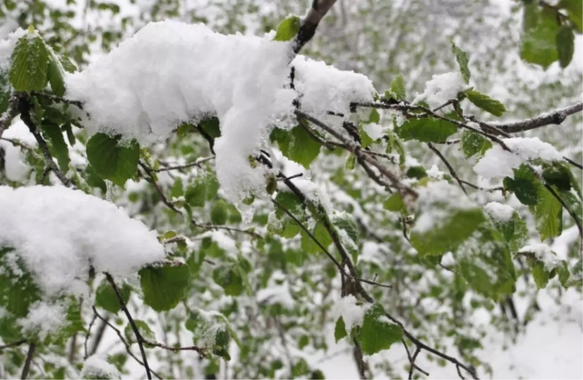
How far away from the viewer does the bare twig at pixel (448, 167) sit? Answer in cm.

61.9 cm.

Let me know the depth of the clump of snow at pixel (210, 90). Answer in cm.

55.9 cm.

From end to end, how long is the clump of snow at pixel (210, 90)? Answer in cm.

27.5 cm.

